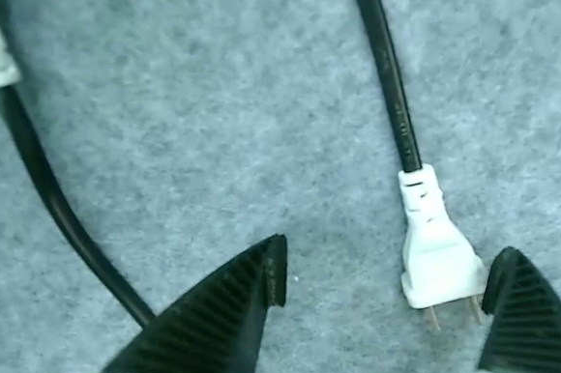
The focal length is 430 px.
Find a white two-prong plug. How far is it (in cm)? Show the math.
Location: (443, 269)
Endpoints: (418, 170), (449, 300)
Span in the image = √((449 - 418)² + (300 - 170)²) = 134 px
Actual span ≈ 3.9 cm
Distance = focal length × actual span / span in the image = 430 × 3.9 / 134 = 12.5 cm
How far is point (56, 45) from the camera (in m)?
0.113
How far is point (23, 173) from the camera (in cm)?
12.7
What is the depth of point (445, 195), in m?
0.126
